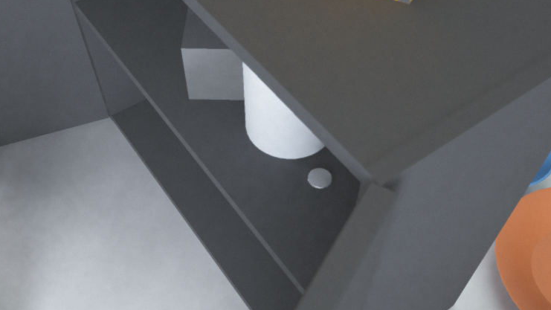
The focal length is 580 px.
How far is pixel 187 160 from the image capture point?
725mm

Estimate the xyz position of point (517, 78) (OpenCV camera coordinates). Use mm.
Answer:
(123, -39, 298)

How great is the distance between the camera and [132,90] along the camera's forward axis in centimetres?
76.3

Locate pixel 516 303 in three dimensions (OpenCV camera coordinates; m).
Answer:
(0.248, 0.153, 0.601)

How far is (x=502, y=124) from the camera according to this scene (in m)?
0.303

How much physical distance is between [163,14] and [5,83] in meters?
0.218

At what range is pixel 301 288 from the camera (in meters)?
0.429

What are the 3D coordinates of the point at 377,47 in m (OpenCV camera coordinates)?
(0.055, -0.057, 0.312)

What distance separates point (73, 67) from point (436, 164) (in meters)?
0.533

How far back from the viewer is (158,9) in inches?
24.31

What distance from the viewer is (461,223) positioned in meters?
0.395

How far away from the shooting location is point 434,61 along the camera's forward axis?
0.306 metres

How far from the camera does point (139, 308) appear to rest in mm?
618

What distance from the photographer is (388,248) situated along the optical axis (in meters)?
0.331

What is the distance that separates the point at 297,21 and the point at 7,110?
512mm
